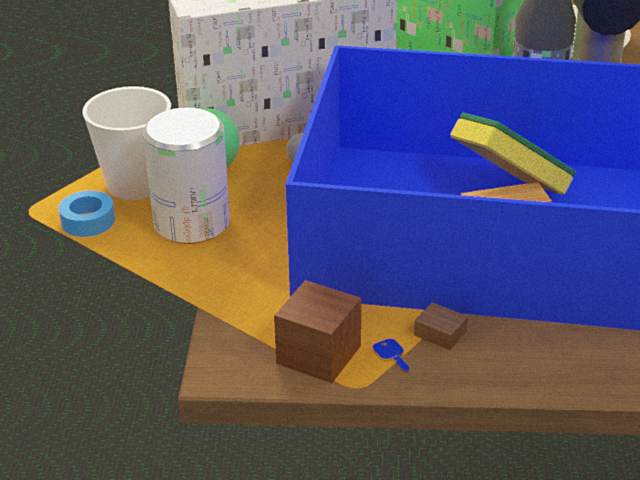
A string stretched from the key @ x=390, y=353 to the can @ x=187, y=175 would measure 0.25 meters.
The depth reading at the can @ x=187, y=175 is 1.10 meters.
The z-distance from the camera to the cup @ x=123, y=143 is 1.16 meters.
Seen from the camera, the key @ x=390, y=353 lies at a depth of 1.01 meters.
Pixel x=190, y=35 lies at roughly 1.20 meters from the camera.
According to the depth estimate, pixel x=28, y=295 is 2.50 meters from the camera.
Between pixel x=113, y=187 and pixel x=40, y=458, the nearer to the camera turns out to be pixel x=113, y=187.
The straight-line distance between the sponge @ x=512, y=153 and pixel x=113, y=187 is 0.39 meters.
